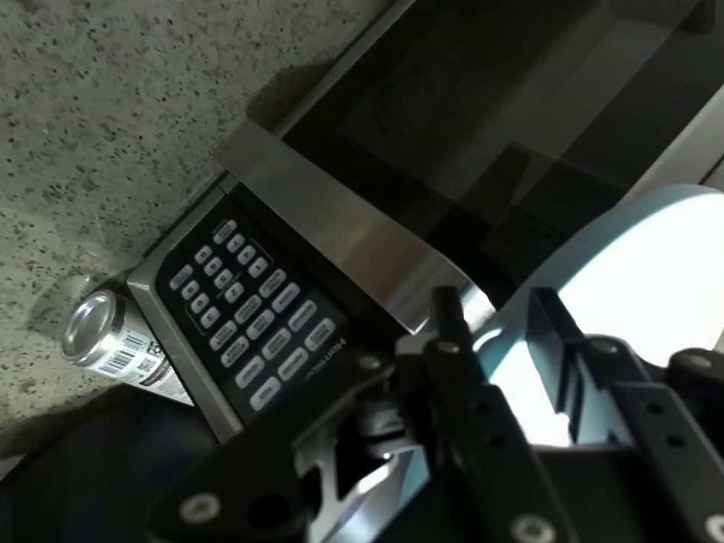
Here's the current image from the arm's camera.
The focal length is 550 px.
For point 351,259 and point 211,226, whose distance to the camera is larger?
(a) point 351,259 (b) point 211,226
b
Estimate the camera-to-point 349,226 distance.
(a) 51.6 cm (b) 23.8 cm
b
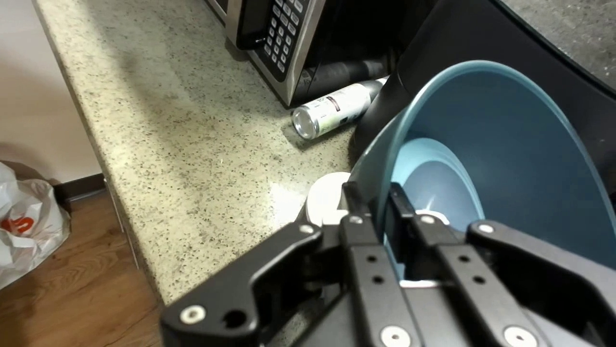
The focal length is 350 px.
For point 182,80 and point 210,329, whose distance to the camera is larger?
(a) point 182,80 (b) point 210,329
a
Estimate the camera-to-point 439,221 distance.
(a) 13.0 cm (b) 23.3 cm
a
